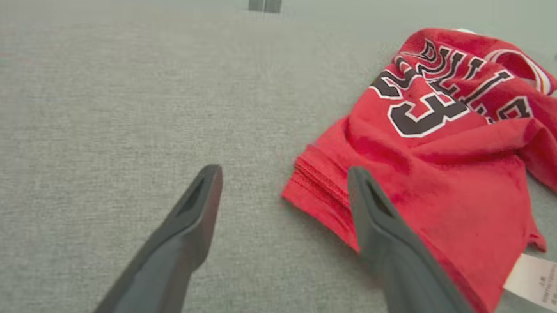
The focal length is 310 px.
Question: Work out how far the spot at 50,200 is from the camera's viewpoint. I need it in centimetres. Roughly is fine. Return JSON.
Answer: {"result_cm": 16}

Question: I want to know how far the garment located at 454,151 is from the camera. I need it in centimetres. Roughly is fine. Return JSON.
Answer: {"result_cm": 22}

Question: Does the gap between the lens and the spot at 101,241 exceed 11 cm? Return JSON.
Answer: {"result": true}

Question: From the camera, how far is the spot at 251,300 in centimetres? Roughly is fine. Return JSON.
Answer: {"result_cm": 15}

